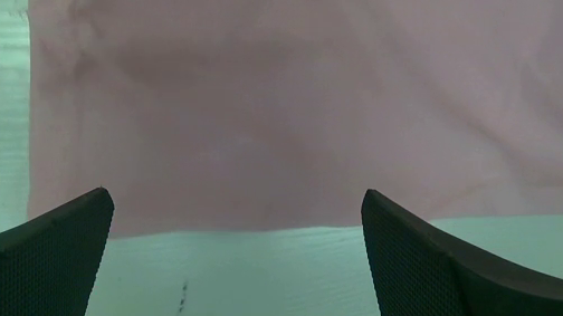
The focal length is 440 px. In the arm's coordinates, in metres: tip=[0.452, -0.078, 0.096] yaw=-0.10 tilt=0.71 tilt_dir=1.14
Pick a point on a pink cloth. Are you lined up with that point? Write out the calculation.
Pink cloth: at (263, 48)
Going straight down, the gripper lands at: (199, 147)
Error right in the image ≈ 0.032 m
Error up in the image ≈ 0.049 m
Image right, in the arm's axes = (cos(yaw), sin(yaw)) = (cos(-0.10), sin(-0.10)) = (0.995, -0.100)
Image up, in the arm's axes = (-sin(yaw), cos(yaw)) = (0.100, 0.995)
Move = error right × image right + error up × image up = 0.032 × (0.995, -0.100) + 0.049 × (0.100, 0.995) = (0.037, 0.046) m
Target = tip + move = (0.452, -0.078) + (0.037, 0.046) = (0.489, -0.032) m
Length of the move = √(0.037² + 0.046²) = 0.059 m
Lined up (within 0.02 m)? 0.059 ≥ 0.02, so no
